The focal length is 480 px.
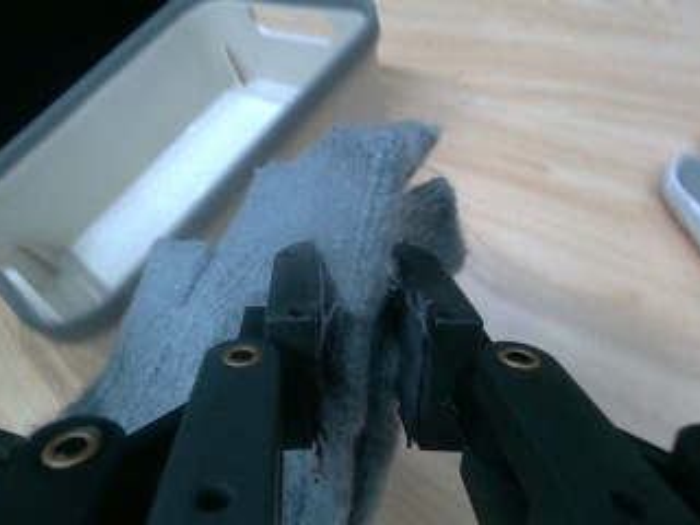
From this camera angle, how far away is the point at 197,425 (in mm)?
56

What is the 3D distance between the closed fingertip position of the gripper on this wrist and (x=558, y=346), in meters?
0.163

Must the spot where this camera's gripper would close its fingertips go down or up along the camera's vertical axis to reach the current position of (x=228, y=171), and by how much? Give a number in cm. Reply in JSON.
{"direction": "up", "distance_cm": 5.4}

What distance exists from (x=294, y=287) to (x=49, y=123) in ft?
1.091

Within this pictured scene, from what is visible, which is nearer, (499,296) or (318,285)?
(318,285)

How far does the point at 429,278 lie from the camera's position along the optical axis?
91mm

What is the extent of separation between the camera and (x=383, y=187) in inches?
3.91

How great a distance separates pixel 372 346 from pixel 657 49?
34.3 centimetres

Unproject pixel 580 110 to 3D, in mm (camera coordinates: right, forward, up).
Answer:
(146, 316, 97)

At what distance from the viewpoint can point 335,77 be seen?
0.867ft

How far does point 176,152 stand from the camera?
1.314 feet

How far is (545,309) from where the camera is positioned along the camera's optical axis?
248 mm

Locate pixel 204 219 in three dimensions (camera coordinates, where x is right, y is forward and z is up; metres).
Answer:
(-0.072, 0.228, 0.021)

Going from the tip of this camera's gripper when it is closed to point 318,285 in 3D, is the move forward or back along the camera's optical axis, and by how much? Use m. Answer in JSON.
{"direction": "back", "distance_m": 0.024}

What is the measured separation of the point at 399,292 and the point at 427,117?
0.919 feet

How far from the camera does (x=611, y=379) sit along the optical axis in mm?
223

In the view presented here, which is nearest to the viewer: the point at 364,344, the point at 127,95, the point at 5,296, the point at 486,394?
the point at 486,394

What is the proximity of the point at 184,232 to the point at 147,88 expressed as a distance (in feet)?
0.699

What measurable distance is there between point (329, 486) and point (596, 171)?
261 millimetres

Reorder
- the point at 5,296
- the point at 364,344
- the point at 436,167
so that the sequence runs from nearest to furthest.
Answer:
the point at 364,344, the point at 5,296, the point at 436,167

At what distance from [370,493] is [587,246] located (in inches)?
8.33

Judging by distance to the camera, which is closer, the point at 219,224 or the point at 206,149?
the point at 219,224

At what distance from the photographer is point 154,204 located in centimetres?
37.2

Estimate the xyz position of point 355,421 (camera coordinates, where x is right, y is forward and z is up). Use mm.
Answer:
(1, 92, -31)

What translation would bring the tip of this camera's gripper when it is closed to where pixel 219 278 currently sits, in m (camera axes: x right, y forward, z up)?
(-0.037, 0.026, 0.004)

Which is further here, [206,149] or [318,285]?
[206,149]

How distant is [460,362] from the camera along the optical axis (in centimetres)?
7.9
